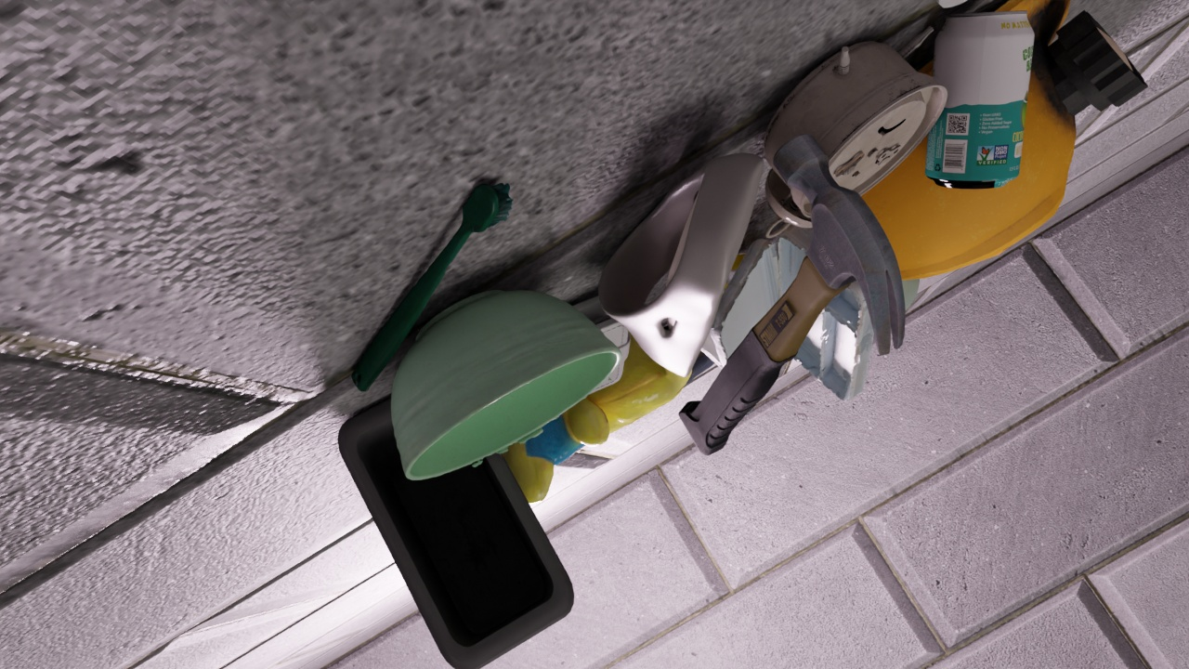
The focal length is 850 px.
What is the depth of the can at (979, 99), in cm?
52.3
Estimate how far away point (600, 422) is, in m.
0.731
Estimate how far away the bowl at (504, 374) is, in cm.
53.2
